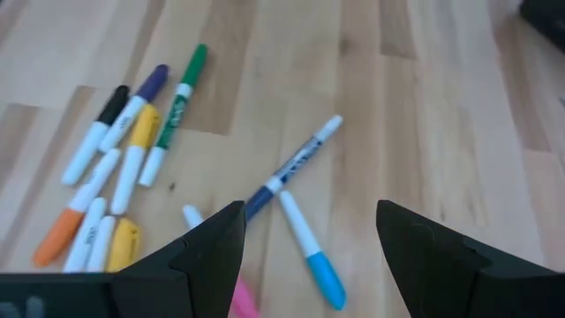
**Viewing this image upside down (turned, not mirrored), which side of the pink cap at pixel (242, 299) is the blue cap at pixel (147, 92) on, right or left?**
right

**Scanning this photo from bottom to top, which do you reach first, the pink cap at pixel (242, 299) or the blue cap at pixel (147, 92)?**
the pink cap

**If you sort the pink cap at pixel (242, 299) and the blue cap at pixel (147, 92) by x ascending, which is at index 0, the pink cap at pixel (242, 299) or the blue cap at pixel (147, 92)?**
the blue cap

